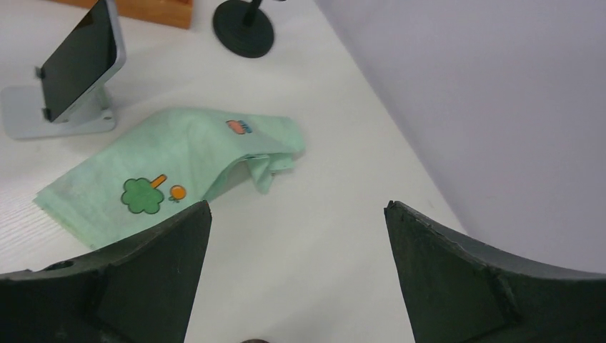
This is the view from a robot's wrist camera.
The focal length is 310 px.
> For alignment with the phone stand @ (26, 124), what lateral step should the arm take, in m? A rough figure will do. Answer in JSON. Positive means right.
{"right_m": -0.33}
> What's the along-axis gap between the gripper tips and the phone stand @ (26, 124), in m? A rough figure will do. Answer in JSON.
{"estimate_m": 0.19}
